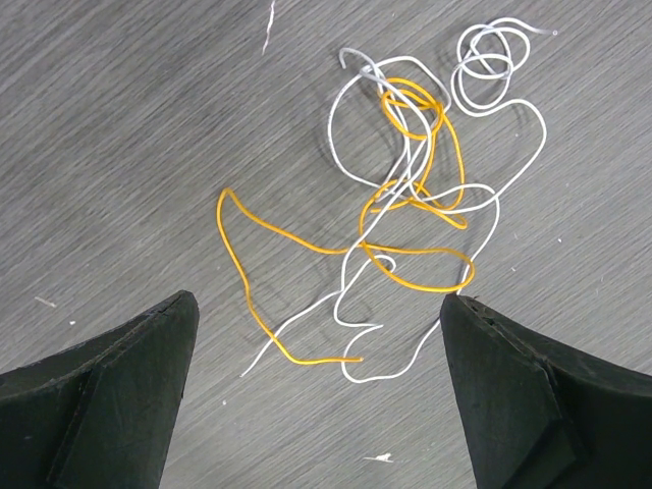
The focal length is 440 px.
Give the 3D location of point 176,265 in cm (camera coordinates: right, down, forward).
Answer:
(-8.2, 1.2, 24.5)

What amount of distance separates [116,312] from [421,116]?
0.197 metres

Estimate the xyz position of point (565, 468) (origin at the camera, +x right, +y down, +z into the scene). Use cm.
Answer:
(4.1, 3.8, 7.4)

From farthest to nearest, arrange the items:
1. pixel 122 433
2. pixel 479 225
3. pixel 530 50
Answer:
pixel 479 225 > pixel 530 50 > pixel 122 433

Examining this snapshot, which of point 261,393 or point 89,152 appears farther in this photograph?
point 261,393

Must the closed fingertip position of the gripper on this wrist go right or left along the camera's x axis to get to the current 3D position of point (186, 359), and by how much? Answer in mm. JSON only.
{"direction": "left", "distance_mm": 43}

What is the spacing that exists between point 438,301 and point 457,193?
2.79 inches

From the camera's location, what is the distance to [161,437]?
11.5 centimetres

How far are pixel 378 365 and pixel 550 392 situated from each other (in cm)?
22.0

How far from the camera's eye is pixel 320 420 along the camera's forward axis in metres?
0.301

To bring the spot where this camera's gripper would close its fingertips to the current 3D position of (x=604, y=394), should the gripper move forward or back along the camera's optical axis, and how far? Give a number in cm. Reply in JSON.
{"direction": "back", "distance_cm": 8.6}

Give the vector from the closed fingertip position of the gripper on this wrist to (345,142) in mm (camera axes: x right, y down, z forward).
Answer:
(11, -73, 85)

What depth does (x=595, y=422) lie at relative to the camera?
65 mm

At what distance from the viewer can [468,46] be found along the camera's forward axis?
0.227m

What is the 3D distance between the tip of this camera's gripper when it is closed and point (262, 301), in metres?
0.119

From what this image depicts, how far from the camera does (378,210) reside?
0.243m

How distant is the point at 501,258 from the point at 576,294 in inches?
2.70

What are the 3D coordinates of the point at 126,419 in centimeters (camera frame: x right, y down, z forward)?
(-4.3, 3.7, 9.4)

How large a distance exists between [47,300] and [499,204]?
0.263 m

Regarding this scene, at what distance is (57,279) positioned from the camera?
0.778ft

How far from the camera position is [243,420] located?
0.953ft

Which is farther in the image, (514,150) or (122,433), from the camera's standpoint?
(514,150)

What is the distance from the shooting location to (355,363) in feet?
0.946

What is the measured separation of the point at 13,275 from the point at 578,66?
32.5cm

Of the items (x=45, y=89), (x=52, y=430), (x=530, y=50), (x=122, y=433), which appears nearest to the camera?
(x=52, y=430)

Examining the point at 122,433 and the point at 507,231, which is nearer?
the point at 122,433

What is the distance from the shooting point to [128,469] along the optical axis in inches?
3.78
